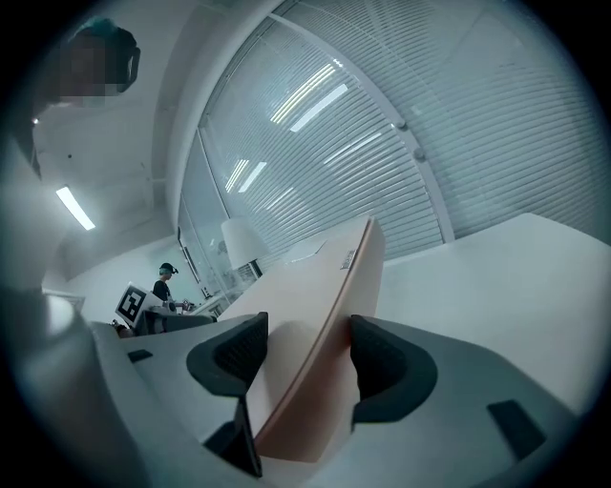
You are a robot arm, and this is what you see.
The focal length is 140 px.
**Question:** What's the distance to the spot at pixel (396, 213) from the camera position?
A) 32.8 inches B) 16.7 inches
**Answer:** B

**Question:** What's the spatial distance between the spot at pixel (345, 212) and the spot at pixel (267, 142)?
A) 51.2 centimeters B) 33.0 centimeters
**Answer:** A

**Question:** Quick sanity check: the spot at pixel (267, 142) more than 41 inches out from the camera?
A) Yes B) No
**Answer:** B

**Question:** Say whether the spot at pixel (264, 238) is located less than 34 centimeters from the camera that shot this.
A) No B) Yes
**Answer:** A

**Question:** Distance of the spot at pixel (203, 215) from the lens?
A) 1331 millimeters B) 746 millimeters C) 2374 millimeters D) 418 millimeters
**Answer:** A

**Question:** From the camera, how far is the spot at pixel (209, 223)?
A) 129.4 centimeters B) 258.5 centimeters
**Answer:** A

